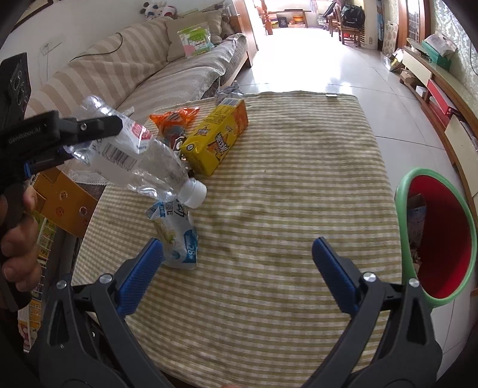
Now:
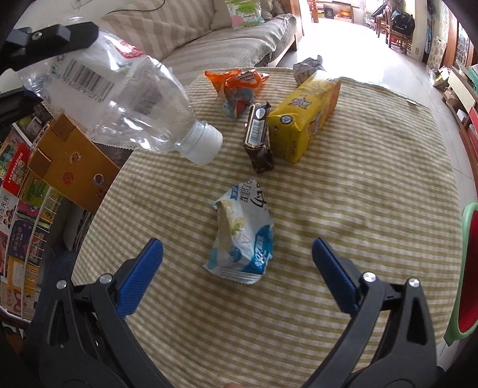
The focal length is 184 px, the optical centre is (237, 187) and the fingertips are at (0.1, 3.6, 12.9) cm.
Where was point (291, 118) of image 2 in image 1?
[193, 146]
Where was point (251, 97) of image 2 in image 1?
[180, 131]
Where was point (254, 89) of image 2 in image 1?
[182, 124]
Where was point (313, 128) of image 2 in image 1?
[217, 147]
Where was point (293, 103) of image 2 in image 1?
[197, 133]
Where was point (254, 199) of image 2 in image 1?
[176, 210]
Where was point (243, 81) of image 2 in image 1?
[172, 121]
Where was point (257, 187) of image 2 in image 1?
[177, 201]
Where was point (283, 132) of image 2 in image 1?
[190, 156]
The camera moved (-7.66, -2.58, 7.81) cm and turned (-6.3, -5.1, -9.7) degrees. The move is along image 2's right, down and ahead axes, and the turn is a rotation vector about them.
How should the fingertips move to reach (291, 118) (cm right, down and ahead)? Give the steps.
Same point in image 1: (193, 146)
Lens distortion: too large to triangulate
Depth by eye: about 15.9 cm
Right of the camera: about 5.0 cm
Down from the camera: about -6.4 cm
From the fingertips = (right, down, depth) - fingertips = (5.0, -6.4, 15.9) - (0.1, 3.6, 12.9) = (4.9, -10.0, 3.0) cm
Between the fingers? no
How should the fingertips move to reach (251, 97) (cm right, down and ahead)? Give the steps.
Same point in image 1: (180, 131)
Lens distortion: too large to triangulate
Depth by eye: about 24.0 cm
Right of the camera: about 2.0 cm
Down from the camera: about -12.8 cm
From the fingertips = (right, down, depth) - fingertips = (2.0, -12.8, 24.0) - (0.1, 3.6, 12.9) = (1.9, -16.4, 11.1) cm
Between the fingers? no
